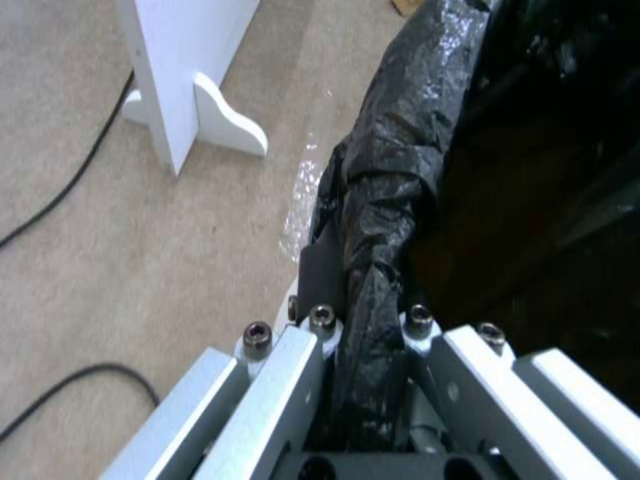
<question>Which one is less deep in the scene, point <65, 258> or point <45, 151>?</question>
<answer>Point <65, 258></answer>
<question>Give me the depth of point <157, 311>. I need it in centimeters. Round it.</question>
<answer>~51 cm</answer>
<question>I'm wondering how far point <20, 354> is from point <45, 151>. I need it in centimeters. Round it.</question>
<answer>~30 cm</answer>
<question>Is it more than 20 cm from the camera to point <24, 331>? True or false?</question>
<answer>True</answer>
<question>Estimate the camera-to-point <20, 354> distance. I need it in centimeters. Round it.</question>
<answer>~45 cm</answer>
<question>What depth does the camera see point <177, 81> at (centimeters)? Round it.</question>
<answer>~52 cm</answer>
